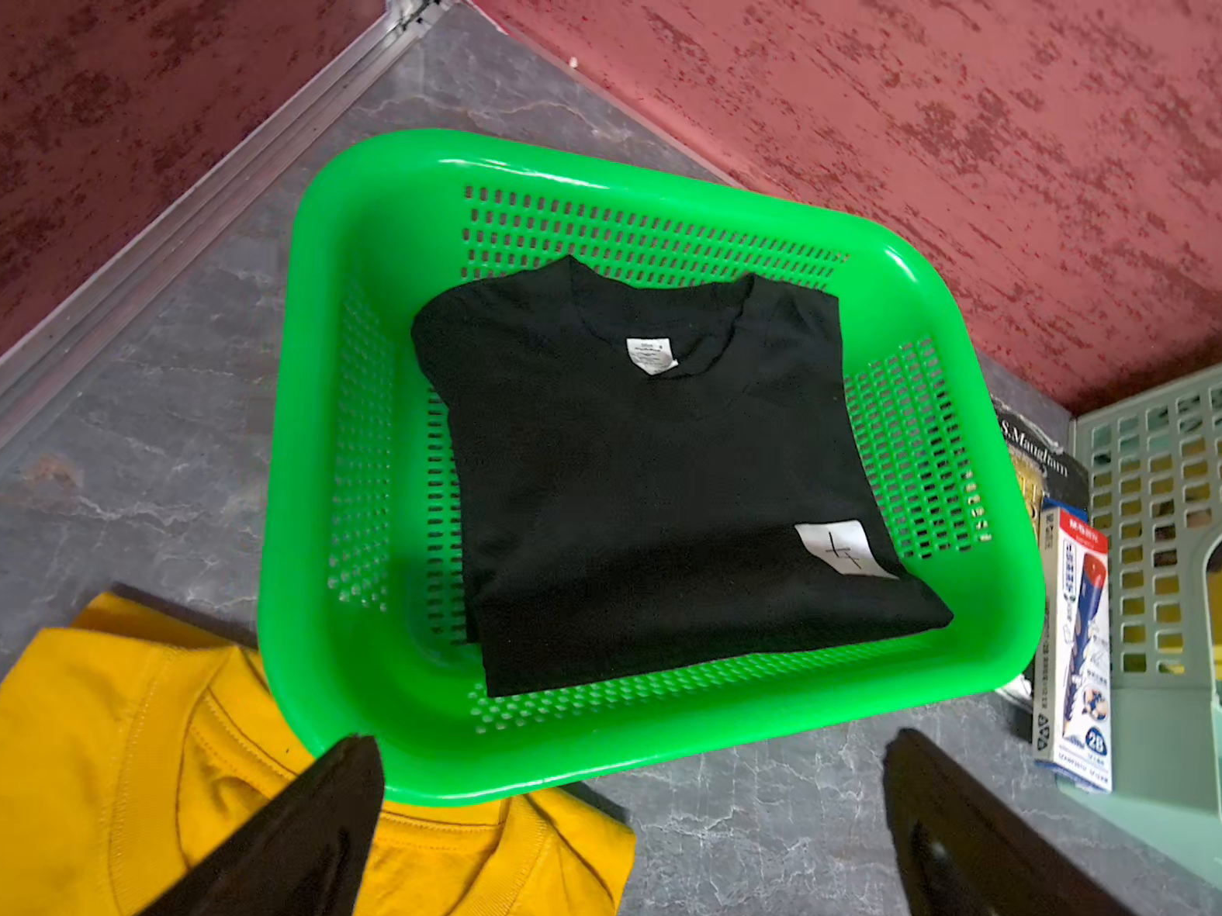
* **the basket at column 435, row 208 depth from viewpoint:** 25.9 centimeters
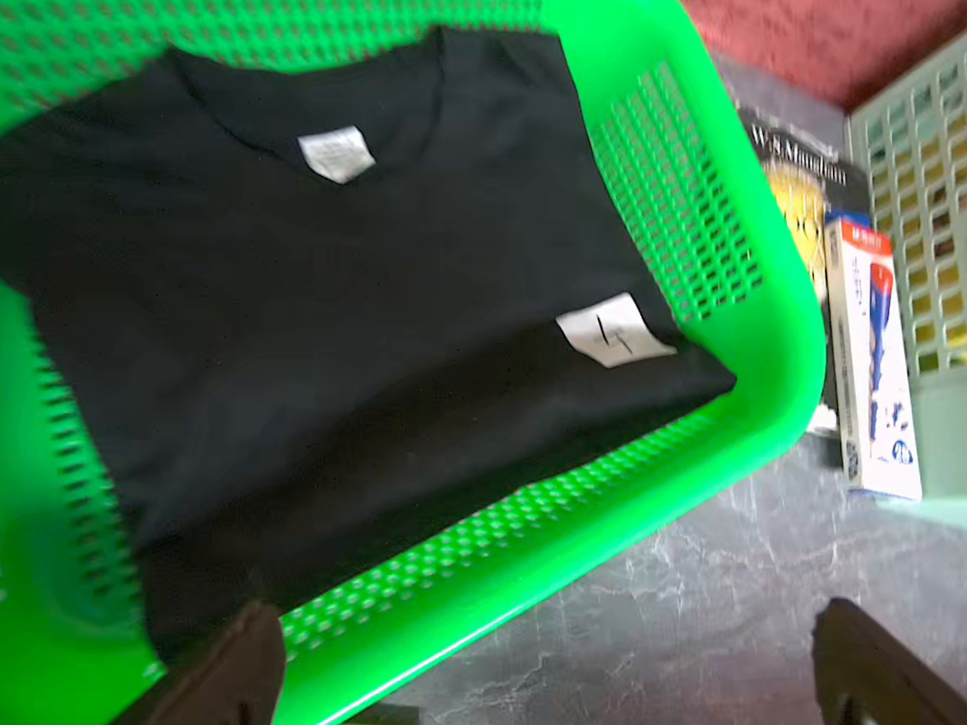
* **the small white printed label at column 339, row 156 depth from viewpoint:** 28.6 centimeters
